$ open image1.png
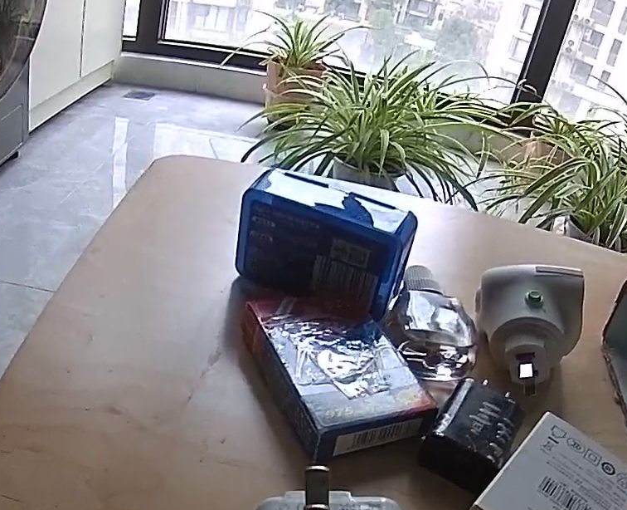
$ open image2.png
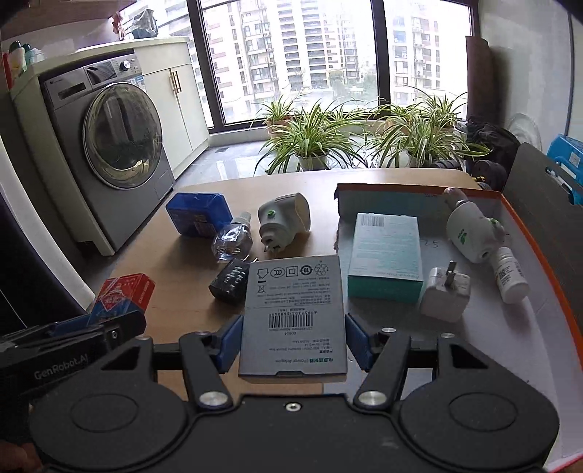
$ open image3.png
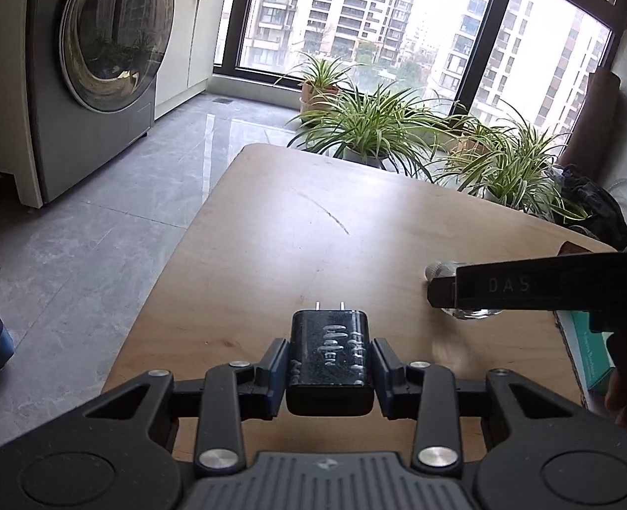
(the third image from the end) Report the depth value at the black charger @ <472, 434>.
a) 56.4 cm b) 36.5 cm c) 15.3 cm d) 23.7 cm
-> d)
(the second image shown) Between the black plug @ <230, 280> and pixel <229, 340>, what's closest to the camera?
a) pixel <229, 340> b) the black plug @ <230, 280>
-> a)
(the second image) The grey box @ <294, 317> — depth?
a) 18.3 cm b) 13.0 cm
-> b)
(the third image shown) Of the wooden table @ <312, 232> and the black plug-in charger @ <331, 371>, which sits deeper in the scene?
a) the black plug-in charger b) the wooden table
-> b)
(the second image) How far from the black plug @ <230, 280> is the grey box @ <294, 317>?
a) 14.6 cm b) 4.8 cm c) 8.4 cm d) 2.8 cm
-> a)
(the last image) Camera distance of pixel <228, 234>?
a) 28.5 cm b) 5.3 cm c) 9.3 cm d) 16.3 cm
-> a)
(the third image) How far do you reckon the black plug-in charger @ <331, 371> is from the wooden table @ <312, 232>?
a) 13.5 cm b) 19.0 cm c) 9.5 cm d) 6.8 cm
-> b)
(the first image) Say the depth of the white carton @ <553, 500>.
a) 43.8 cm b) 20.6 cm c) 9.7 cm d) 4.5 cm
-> b)
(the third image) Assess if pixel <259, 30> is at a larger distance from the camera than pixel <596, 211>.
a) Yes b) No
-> a)
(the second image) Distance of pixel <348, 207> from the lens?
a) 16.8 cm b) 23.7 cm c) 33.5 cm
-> c)
